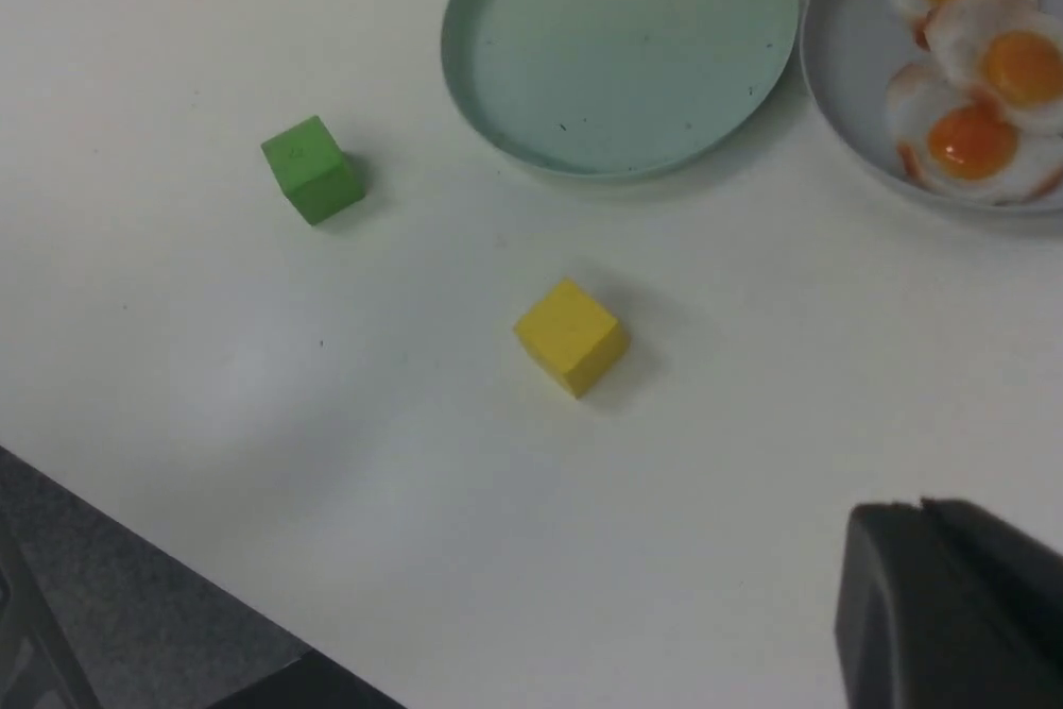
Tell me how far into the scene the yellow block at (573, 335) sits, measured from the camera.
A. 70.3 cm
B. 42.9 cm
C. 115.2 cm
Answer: B. 42.9 cm
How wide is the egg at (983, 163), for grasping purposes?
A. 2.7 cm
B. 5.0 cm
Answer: B. 5.0 cm
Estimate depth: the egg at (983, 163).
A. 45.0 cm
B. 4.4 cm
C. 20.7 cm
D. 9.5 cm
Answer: A. 45.0 cm
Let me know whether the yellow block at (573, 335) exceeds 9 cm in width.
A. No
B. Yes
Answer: A. No
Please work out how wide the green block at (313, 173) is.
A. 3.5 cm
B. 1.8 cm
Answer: A. 3.5 cm
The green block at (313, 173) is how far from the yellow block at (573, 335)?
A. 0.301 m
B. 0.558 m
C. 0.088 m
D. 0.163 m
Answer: D. 0.163 m
